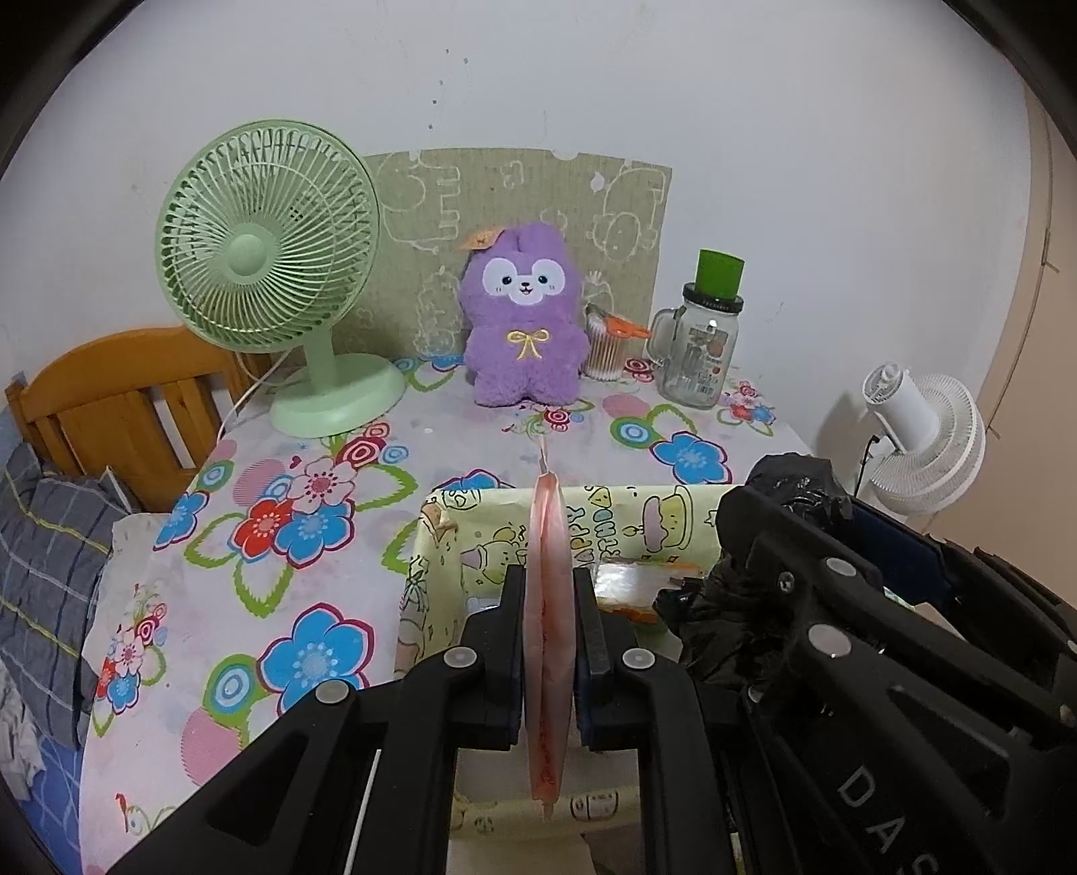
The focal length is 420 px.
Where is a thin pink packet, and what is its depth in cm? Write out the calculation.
Pixel: (547, 596)
Opposite edges: (522, 630), (575, 630)
Apparent size = 575 − 522 = 53 px
Physical size ≈ 1.1 cm
Distance from the camera = focal length × physical size / apparent size = 420 × 1.1 / 53 = 8.7 cm
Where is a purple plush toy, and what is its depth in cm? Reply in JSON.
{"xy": [522, 290], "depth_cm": 41.1}
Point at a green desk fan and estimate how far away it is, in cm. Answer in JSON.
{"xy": [267, 226], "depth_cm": 22.0}
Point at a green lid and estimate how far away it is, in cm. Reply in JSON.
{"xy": [719, 271], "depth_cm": 37.8}
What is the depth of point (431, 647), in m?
0.16
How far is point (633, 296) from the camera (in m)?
0.52
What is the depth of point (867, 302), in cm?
53.3
